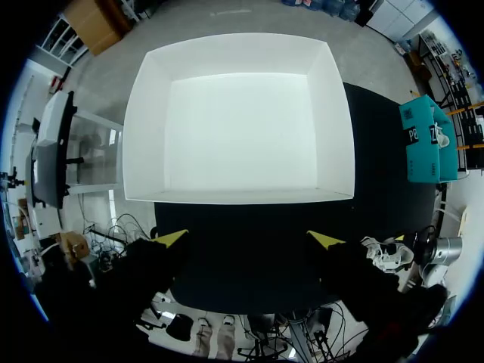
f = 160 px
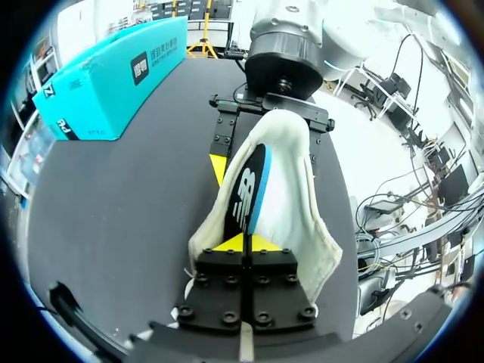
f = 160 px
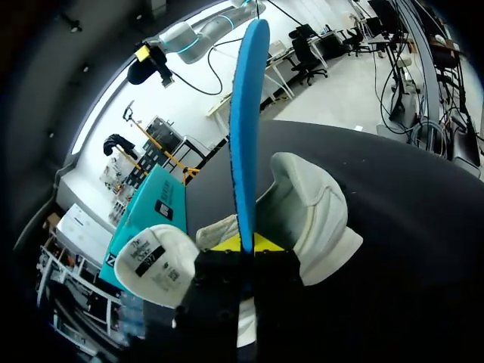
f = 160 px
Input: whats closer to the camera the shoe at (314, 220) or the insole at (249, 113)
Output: The insole
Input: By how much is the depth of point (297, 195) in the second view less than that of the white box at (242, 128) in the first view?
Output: 211 millimeters
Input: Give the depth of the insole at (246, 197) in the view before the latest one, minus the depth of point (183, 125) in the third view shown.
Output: -2557 millimeters
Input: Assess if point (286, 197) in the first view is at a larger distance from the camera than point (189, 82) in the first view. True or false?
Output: False
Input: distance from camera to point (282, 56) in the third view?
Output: 2398 millimeters
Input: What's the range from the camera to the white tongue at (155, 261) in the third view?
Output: 108 millimeters
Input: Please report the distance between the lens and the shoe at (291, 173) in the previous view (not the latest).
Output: 139 millimeters
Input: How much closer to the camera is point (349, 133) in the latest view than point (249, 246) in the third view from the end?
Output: 119 millimeters
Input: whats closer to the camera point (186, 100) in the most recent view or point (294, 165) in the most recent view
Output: Point (294, 165) in the most recent view
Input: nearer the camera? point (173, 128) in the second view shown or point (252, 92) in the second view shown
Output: Point (252, 92) in the second view shown
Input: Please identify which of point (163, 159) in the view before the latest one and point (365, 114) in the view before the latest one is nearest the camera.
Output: Point (163, 159) in the view before the latest one
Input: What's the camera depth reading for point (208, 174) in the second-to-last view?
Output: 209 millimeters
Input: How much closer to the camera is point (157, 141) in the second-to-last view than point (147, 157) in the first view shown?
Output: 61 millimeters
